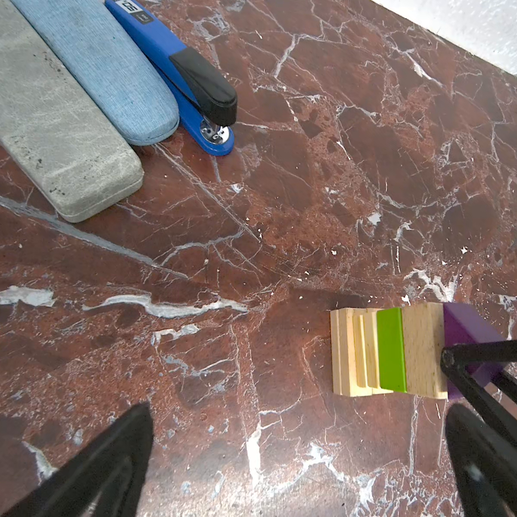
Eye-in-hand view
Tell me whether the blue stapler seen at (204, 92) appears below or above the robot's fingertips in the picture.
Above
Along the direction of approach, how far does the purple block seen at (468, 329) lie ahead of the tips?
Roughly 3.6 inches
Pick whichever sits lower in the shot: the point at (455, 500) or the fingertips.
The point at (455, 500)
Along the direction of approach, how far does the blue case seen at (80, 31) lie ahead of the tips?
Roughly 9.0 inches
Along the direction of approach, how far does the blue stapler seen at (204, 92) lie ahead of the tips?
Roughly 8.6 inches
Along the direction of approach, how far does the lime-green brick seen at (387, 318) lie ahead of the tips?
Roughly 5.3 inches
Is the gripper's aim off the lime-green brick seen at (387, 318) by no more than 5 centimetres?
No
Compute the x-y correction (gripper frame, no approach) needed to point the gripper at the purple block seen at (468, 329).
4.5 inches right, 1.6 inches down
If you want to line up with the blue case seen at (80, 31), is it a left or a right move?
Left
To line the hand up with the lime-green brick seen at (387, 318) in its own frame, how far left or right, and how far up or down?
3.0 inches right, 2.6 inches down
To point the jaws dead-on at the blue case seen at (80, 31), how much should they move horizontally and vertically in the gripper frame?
6.9 inches left, 5.4 inches up
